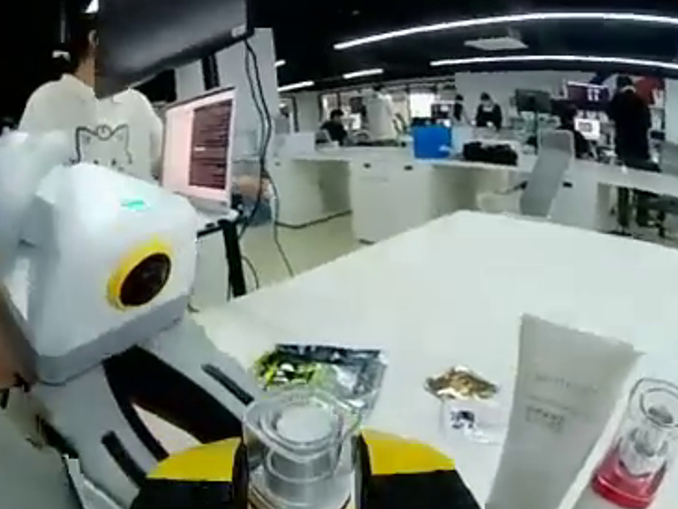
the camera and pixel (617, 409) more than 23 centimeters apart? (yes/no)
No

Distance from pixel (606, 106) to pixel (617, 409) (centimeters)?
522.8 centimeters

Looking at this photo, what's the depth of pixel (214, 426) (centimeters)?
15.1 centimeters

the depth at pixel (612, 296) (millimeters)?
564 millimeters

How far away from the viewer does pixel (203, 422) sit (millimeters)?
152 millimeters

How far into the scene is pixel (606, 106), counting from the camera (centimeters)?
378.9 centimeters

